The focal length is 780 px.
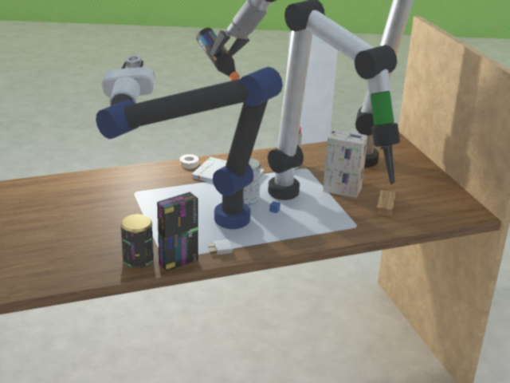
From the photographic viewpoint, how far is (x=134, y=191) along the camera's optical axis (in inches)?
85.65

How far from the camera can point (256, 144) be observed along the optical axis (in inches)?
152.38

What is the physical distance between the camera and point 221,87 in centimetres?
180.7

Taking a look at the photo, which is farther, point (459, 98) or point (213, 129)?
point (213, 129)

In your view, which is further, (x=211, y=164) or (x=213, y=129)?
(x=213, y=129)

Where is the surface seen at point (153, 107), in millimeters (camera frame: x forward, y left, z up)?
(1818, 236, 196)

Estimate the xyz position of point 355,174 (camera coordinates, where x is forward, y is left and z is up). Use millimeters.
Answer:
(2147, -275, 47)

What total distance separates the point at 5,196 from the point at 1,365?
0.623 m

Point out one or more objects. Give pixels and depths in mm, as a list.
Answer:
- bottle [221, 57]: 2273 mm
- box [178, 230]: 1813 mm

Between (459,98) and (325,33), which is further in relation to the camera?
(459,98)

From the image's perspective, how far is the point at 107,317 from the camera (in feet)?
8.729

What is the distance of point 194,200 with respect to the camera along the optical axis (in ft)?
5.912

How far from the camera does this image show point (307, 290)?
283.3 centimetres

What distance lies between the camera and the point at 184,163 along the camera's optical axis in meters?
2.297

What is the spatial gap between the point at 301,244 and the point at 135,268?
421 mm

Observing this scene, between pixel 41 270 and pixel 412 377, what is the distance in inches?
48.78

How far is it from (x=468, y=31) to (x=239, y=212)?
3.922 metres

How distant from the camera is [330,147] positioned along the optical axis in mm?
2136
